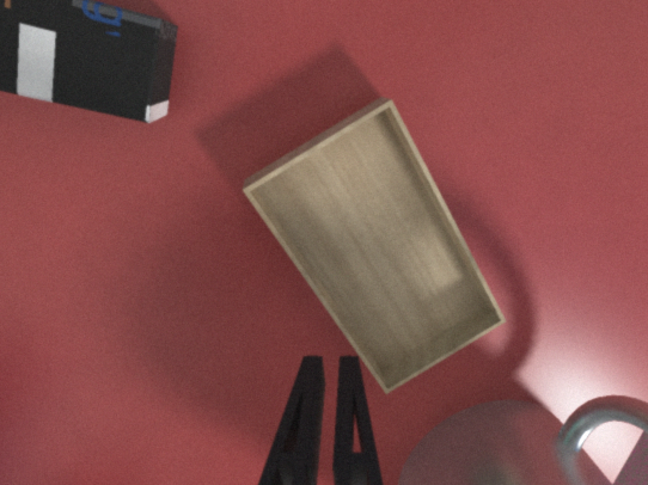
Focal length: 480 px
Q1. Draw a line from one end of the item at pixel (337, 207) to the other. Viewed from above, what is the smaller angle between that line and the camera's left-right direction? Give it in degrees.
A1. 59

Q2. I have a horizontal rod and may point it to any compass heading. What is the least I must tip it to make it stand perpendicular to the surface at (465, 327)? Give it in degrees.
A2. 0

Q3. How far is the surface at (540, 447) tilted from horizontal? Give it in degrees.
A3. 90

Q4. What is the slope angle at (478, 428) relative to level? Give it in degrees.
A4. 90

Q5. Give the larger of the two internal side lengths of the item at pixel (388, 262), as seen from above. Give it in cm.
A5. 9.2

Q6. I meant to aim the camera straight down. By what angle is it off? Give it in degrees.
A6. 21

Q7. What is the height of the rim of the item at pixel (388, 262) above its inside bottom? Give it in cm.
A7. 1.3

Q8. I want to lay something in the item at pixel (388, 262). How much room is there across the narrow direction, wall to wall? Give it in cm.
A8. 5.1

